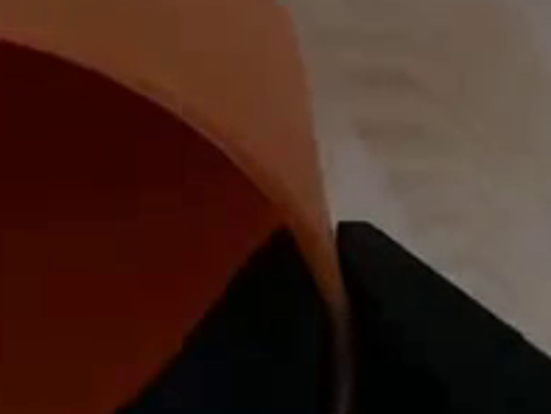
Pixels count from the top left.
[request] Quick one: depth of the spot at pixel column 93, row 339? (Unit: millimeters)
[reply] 142
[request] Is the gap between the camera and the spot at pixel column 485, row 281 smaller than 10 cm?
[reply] No
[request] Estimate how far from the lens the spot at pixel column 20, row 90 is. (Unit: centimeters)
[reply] 15.9
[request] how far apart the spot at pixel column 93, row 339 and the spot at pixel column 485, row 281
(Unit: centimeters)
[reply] 9.9
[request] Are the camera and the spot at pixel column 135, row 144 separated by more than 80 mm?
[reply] Yes
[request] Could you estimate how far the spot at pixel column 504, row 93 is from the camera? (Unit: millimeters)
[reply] 195
